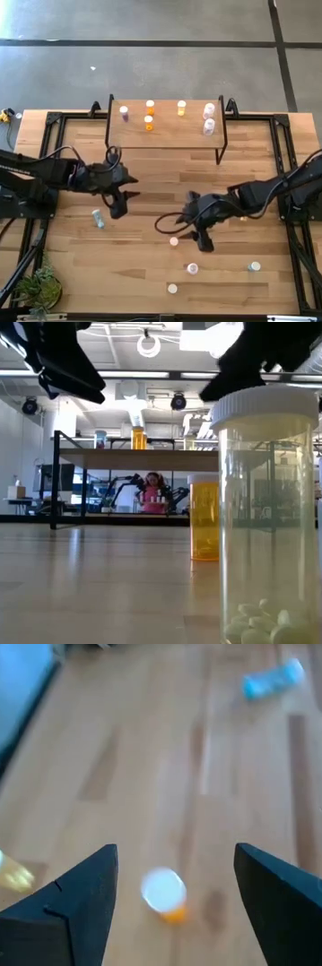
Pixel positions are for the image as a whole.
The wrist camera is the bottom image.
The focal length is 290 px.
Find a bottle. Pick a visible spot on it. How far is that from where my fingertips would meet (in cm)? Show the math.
Where the fingertips would meet: at (181, 854), depth ≈ 10.9 cm
Bottle: at (164, 892), depth ≈ 18.5 cm
Forward = object depth − fingertip depth = 18.5 − 10.9 = 7.6 cm
Right of the fingertips ≈ -0.4 cm
Down from the fingertips ≈ 3.7 cm
Total distance = √(forward² + right² + down²) = √(7.6² + (-0.4)² + 3.7²) = 8.5 cm
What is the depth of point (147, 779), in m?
0.30
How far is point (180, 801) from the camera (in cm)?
28.4
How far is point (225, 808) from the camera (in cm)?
27.3
